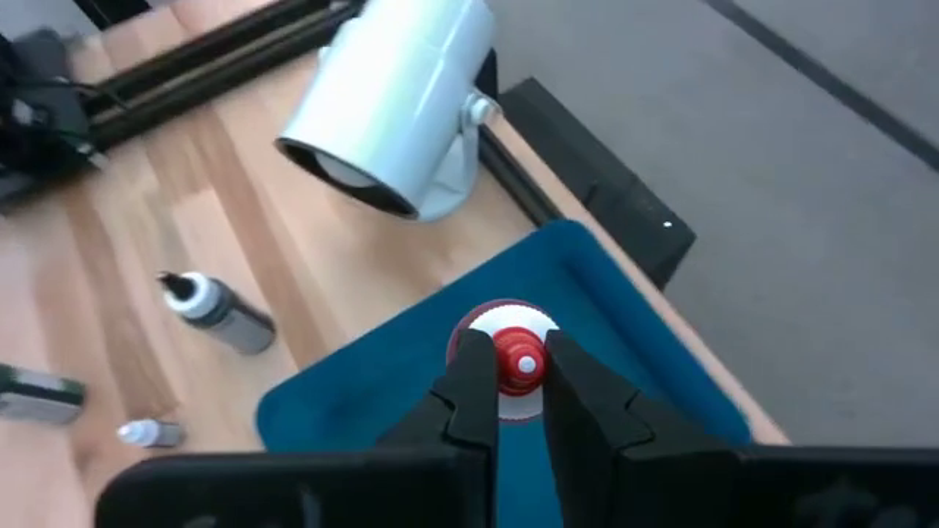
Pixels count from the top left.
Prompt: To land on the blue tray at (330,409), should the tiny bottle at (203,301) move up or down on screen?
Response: down

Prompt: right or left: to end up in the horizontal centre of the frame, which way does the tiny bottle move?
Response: right

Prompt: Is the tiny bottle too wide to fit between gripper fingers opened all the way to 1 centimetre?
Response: yes

